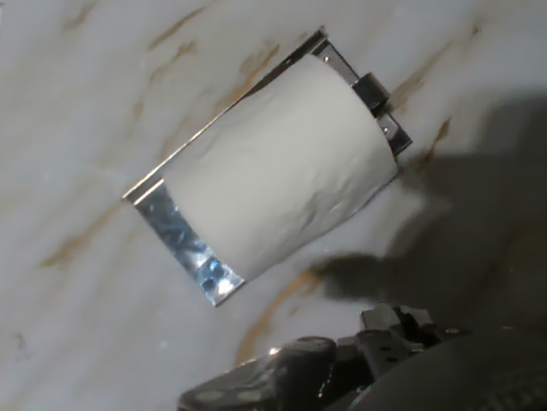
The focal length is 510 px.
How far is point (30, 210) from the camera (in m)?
0.37
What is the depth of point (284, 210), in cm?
26.5
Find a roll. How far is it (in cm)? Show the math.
Position in the image: (287, 160)
Edges: (197, 233), (365, 107)
Size in pixels = √((365 - 197)² + (233 - 107)²) = 210 px
Real size ≈ 10.6 cm
Depth = focal length · real size / size in pixels = 510 · 10.6 / 210 = 25.7 cm
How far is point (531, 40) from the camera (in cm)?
37.3
